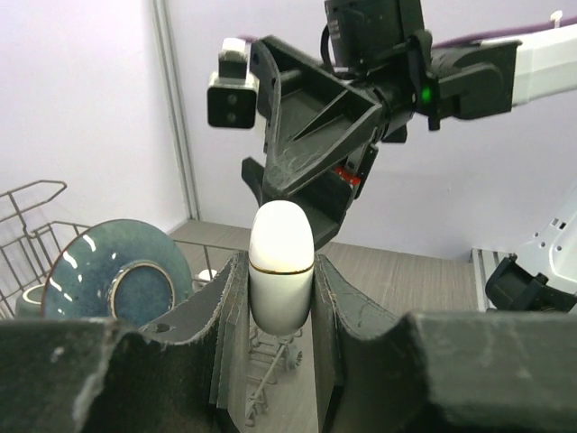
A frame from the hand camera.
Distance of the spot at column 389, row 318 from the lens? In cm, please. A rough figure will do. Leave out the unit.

8

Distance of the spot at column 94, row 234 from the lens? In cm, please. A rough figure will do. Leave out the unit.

42

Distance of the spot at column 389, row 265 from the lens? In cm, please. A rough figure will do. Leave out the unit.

73

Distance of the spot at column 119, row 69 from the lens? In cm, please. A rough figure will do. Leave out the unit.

74

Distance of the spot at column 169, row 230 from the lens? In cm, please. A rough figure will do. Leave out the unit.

95

